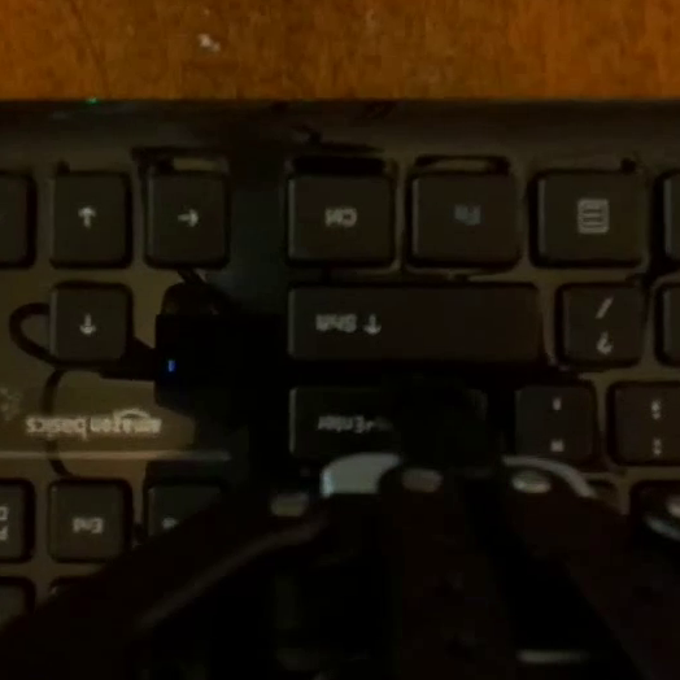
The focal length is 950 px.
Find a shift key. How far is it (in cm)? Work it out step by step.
Pixel: (354, 322)
Edges: (288, 323), (541, 323)
Size in pixels = 541 − 288 = 253 px
Physical size ≈ 4.8 cm
Distance = focal length × physical size / size in pixels = 950 × 4.8 / 253 = 18.0 cm
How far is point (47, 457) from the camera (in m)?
0.185
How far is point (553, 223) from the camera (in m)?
0.181
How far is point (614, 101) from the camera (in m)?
0.188
